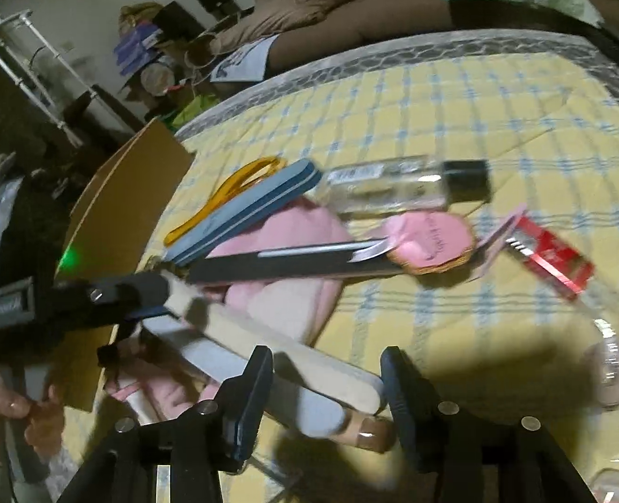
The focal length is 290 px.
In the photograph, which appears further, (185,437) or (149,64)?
(149,64)

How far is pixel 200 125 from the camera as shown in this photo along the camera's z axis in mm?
494

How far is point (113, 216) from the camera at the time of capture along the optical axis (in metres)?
0.270

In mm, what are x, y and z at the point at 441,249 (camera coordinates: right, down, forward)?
(58, -2, 117)

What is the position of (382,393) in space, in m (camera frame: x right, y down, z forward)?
(0.031, 0.060, 0.109)

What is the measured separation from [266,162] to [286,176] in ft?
0.219

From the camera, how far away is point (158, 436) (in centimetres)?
6.2

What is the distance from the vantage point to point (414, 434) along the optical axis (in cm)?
6.1

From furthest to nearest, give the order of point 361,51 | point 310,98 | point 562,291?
point 361,51
point 310,98
point 562,291

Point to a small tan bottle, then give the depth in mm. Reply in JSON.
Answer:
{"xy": [369, 435], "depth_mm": 97}

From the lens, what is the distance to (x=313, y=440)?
114 millimetres

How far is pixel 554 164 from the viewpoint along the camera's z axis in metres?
0.124

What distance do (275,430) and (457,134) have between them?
218 mm

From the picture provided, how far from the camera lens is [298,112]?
0.303 metres

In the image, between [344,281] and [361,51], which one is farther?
[361,51]

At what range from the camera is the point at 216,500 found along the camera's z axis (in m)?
0.042

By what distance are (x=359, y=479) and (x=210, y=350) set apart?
0.099 meters

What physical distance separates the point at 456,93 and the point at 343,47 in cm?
72.2
